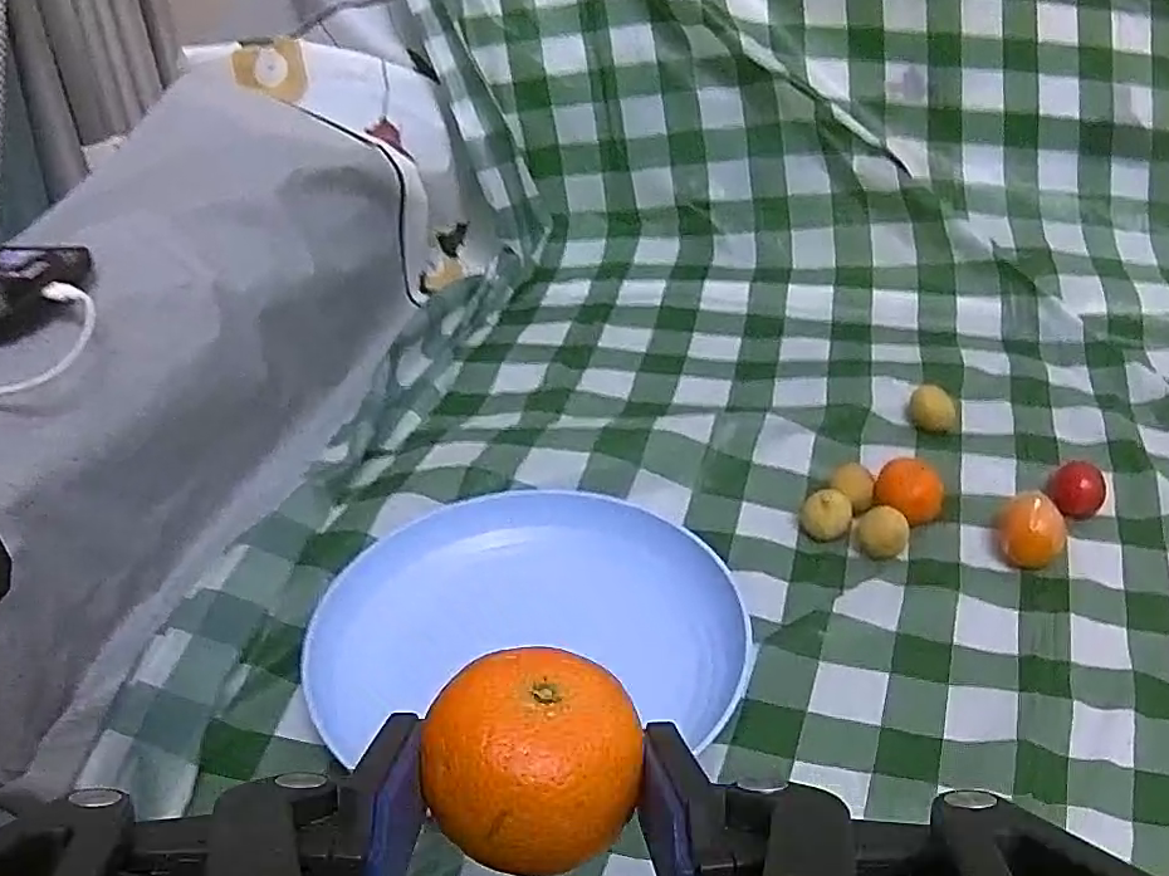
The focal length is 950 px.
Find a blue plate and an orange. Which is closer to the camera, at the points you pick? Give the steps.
Blue plate: at (593, 577), depth: about 45.8 cm
Orange: at (531, 742), depth: about 12.7 cm
Depths: 12.7 < 45.8
Answer: orange
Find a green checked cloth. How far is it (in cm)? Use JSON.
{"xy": [1118, 106], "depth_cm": 55.9}
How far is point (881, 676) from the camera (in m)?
0.398
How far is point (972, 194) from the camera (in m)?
0.622
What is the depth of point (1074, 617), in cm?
40.5
